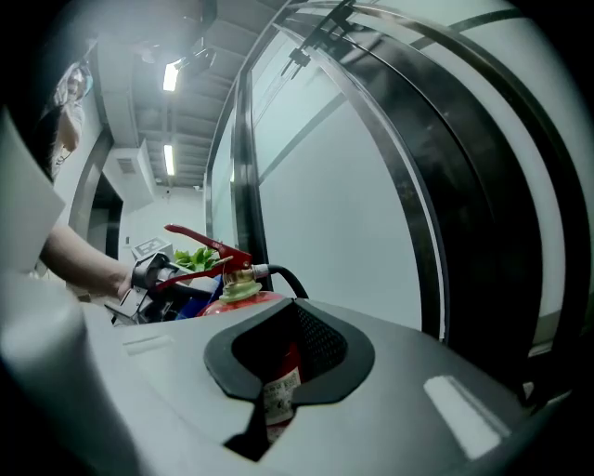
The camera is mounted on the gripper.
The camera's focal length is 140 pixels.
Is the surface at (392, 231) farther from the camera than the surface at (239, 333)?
Yep.

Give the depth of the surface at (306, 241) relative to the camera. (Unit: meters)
0.412

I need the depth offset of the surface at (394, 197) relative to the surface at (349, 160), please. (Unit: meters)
-0.066

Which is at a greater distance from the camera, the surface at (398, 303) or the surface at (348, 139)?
surface at (348, 139)

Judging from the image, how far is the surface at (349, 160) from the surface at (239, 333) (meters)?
0.352

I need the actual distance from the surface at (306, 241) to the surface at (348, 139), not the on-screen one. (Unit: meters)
0.290

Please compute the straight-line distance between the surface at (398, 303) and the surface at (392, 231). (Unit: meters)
0.141

